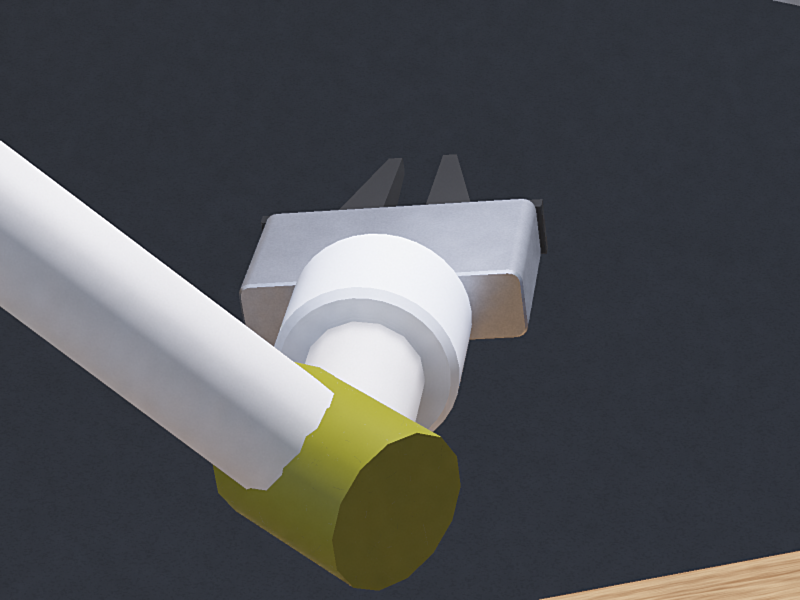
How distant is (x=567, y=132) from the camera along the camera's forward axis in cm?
356.0

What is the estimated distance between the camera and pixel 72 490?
2.60m

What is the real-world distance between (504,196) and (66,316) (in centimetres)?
250.3

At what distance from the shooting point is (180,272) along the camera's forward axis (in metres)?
3.08

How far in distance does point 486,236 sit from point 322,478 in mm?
184

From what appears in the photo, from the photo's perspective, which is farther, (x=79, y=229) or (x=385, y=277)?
(x=385, y=277)

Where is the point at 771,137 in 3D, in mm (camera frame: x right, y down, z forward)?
(517, -226, 3591)

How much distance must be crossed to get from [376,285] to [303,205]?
92.20 inches

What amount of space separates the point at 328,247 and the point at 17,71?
8.934ft

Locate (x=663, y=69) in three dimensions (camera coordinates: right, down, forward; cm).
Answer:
(38.9, -34.0, 381.0)

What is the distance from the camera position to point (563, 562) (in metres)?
2.53

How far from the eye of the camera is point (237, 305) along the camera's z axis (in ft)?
9.86

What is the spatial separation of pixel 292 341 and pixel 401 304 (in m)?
0.04

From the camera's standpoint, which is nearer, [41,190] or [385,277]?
[41,190]

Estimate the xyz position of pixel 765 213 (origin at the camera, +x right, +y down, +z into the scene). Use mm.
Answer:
(474, -112, 3347)

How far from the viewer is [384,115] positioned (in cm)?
357.5

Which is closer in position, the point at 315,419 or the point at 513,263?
the point at 315,419

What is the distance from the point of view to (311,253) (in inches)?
40.03

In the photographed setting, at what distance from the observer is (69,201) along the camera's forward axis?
2.839 ft

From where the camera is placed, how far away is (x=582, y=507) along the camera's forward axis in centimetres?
263.2

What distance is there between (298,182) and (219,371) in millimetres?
2488
